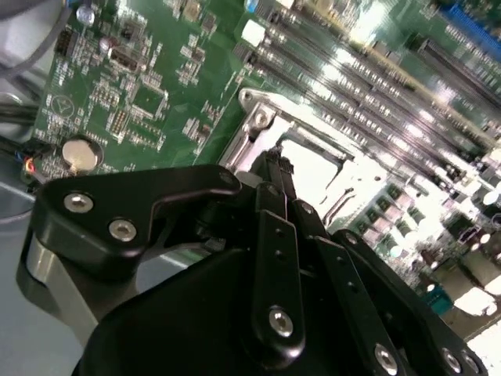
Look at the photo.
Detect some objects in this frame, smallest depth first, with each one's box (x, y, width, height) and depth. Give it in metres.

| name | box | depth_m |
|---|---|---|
| black cable | [0, 6, 72, 73] | 0.127 |
| green motherboard | [34, 0, 467, 173] | 0.165 |
| black cable | [0, 103, 38, 13] | 0.182 |
| black cable | [0, 114, 35, 12] | 0.184 |

